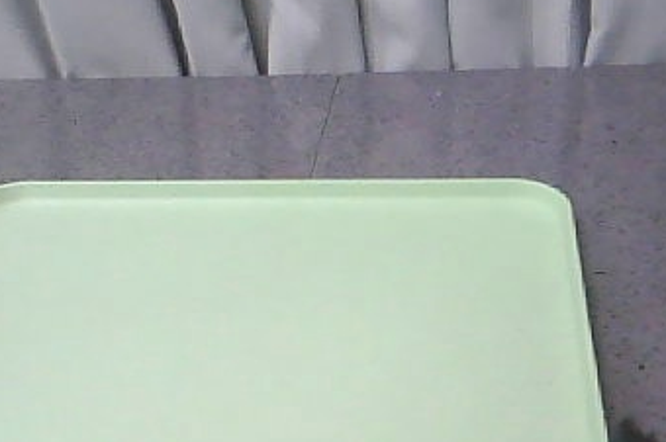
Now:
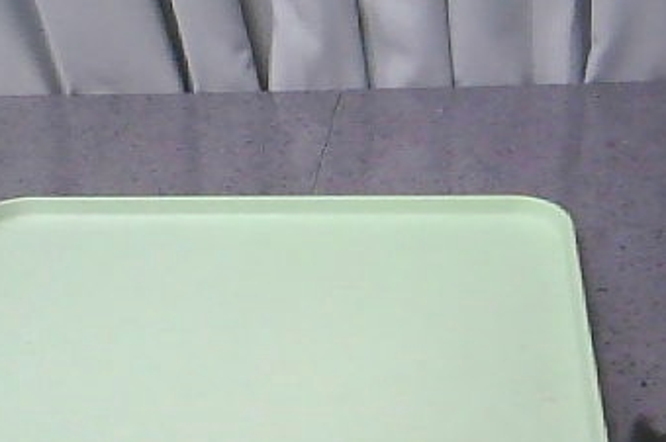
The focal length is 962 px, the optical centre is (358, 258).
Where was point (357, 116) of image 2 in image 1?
[356, 99]
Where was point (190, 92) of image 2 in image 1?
[188, 76]
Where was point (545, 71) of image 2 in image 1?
[544, 54]
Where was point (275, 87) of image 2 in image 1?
[273, 70]
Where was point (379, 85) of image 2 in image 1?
[377, 68]
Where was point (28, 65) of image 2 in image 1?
[25, 49]
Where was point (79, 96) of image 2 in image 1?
[76, 80]
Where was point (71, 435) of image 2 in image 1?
[70, 419]
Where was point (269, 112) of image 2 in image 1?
[267, 96]
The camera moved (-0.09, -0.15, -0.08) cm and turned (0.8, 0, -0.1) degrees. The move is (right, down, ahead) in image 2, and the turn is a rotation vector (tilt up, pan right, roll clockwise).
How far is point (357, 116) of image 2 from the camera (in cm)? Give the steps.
Same point in image 1: (356, 99)
Lens distortion: small
Corrected for the turn = (356, 99) rotated by (-0.8, 0, 0.1) degrees = (356, 113)
Shift in y = 113 - 116 = -3 px, too small to triangulate
Depth by eye ~ 74.1 cm
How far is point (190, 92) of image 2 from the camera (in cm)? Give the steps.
Same point in image 1: (188, 76)
Lens distortion: small
Corrected for the turn = (188, 76) rotated by (-0.8, 0, 0.1) degrees = (189, 90)
Shift in y = 90 - 92 = -2 px, too small to triangulate
Depth by eye ~ 80.3 cm
